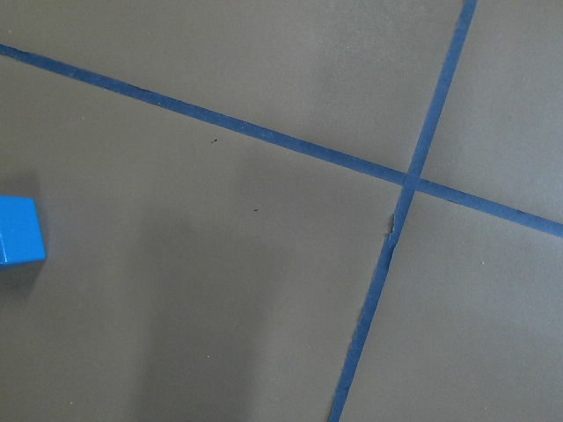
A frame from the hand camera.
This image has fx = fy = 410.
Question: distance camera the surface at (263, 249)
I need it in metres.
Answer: The depth is 0.324m.

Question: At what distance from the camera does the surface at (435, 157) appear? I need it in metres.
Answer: I'd estimate 0.322m.

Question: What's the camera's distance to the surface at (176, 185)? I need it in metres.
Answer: It's 0.327m away.

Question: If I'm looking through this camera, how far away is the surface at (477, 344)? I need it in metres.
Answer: About 0.318m.

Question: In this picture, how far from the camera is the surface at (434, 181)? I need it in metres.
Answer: The surface at (434, 181) sits about 0.321m away.

